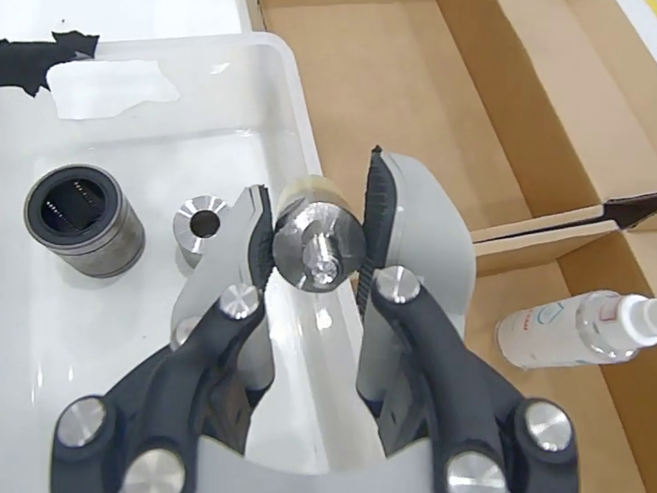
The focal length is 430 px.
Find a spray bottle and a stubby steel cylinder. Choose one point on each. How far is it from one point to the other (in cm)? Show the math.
Spray bottle: at (592, 329), depth ≈ 23.0 cm
Stubby steel cylinder: at (312, 259), depth ≈ 11.3 cm
Difference across the image ≈ 16.0 cm
Depth difference = 23.0 - 11.3 = 11.7 cm
Straight-line distance = √(difference across the image² + depth difference²) = √(16.0² + 11.7²) = 19.8 cm
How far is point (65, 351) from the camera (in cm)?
26.6
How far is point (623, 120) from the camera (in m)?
0.422
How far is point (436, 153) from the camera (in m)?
0.377
